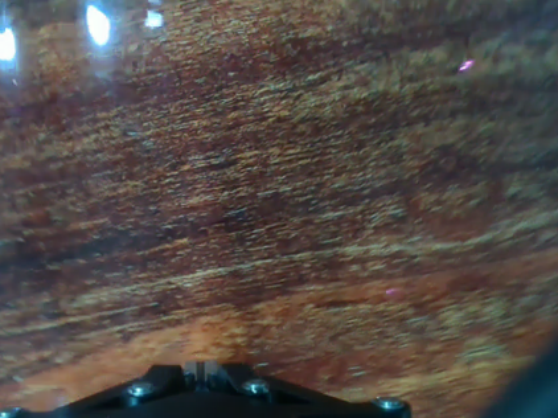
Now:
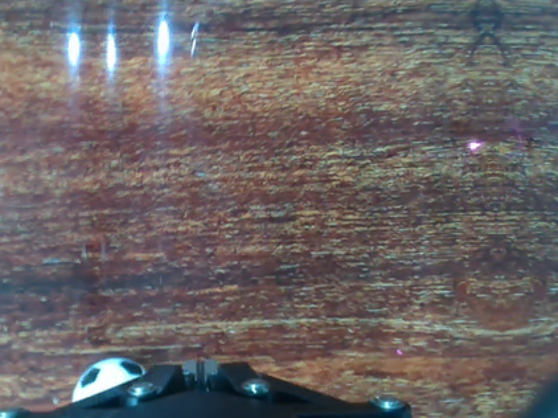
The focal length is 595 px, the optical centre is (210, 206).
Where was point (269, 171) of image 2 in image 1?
[202, 119]
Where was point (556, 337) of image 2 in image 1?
[518, 239]
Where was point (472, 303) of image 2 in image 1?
[427, 218]
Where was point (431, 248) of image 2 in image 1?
[378, 169]
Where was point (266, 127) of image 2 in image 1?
[192, 74]
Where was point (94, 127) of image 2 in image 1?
[15, 104]
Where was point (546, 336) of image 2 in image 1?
[509, 239]
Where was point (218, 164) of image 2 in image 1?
[149, 120]
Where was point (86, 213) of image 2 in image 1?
[21, 191]
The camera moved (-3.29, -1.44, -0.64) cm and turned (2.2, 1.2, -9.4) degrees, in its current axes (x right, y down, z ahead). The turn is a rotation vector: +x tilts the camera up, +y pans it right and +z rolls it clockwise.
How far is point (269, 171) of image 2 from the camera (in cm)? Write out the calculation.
Match in image 1: (202, 119)
Lens distortion: small
With the camera's turn undone = (202, 119) rotated by (-2.2, -1.2, 9.4) degrees = (202, 141)
Parallax in x = 202 − 269 = -67 px
Pixels from centre = 202 − 210 = -8 px
Depth = (focal length × move right − pixels from centre × move ahead) ÷ parallax = (595 × (-3.29) − (-8) × (-0.64)) ÷ (-67) = (-1957.55 − 5.12) ÷ (-67) = -1962.67 ÷ (-67) = 29.3 cm
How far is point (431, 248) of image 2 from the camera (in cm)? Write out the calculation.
Match in image 1: (378, 169)
Lens distortion: small
With the camera's turn undone = (378, 169) rotated by (-2.2, -1.2, 9.4) degrees = (366, 219)
Parallax in x = 366 − 431 = -65 px
Pixels from centre = 366 − 210 = 156 px
Depth = (focal length × move right − pixels from centre × move ahead) ÷ parallax = (595 × (-3.29) − 156 × (-0.64)) ÷ (-65) = (-1957.55 − (-99.84)) ÷ (-65) = -1857.71 ÷ (-65) = 28.6 cm
